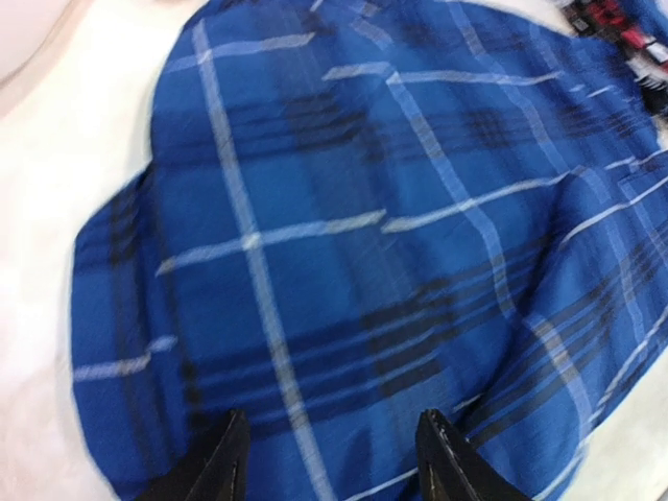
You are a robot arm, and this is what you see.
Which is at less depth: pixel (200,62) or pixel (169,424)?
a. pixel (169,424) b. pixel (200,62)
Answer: a.
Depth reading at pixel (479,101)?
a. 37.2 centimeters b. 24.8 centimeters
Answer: b.
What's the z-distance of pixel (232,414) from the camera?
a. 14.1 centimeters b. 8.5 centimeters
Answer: b.
